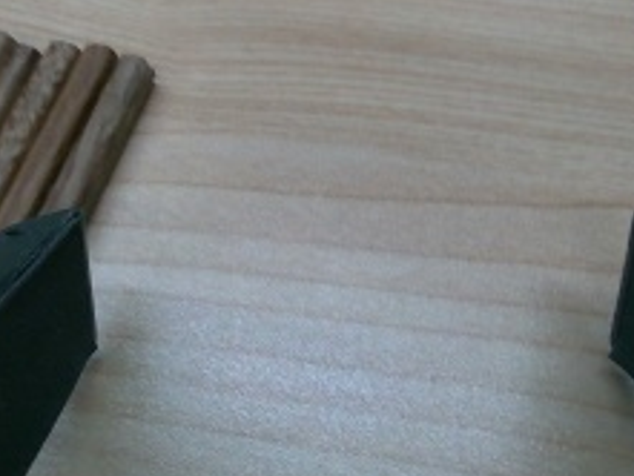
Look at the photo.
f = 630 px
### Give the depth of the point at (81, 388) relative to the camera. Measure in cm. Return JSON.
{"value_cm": 10.1}

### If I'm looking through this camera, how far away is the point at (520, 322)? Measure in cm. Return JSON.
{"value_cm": 10.9}

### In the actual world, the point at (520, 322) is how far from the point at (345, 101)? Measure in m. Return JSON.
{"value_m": 0.055}

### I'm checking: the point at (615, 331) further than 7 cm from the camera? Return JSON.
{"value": true}

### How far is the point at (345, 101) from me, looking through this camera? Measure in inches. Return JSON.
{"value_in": 5.0}

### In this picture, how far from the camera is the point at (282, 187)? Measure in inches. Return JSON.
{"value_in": 4.7}

